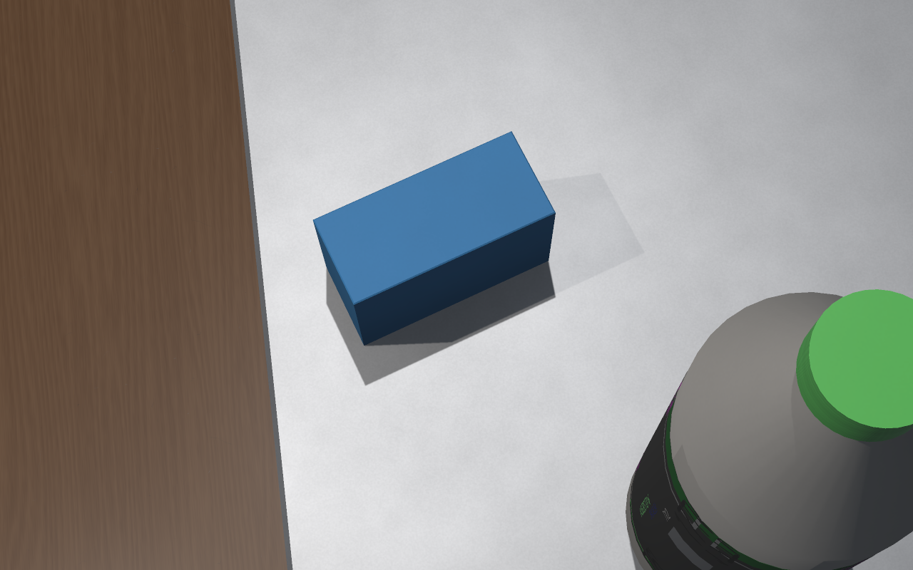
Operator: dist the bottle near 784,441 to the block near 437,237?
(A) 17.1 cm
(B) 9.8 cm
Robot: A
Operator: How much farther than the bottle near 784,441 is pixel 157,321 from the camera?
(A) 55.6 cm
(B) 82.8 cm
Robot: B
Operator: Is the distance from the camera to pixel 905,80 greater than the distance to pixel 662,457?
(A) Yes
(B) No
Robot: A
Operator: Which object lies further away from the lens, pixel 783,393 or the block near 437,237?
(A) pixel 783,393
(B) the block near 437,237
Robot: B
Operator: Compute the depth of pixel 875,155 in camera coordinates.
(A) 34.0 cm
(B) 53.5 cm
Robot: B
